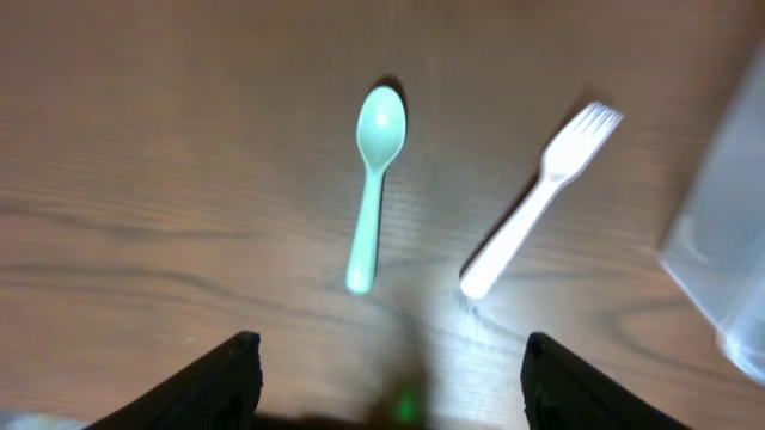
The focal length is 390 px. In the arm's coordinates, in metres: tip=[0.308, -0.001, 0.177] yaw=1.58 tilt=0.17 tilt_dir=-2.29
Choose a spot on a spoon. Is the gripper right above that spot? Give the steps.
Spoon: pixel (380, 129)
Spot straight below the gripper: (418, 173)
Offset right in the picture ≈ -0.026 m
Offset up in the picture ≈ 0.031 m
Picture right, in the arm's axes = (cos(yaw), sin(yaw)) = (cos(1.58), sin(1.58)) = (-0.009, 1.000)
Picture up, in the arm's axes = (-sin(yaw), cos(yaw)) = (-1.000, -0.009)
Move = offset right · picture right + offset up · picture up = -0.026 · (-0.009, 1.000) + 0.031 · (-1.000, -0.009) = (-0.031, -0.026) m
Target = tip + move = (0.308, -0.001) + (-0.031, -0.026) = (0.277, -0.027) m
Length of the move = √((-0.031)² + (-0.026)²) = 0.040 m
Lined up (within 0.02 m)? 0.040 ≥ 0.02, so no
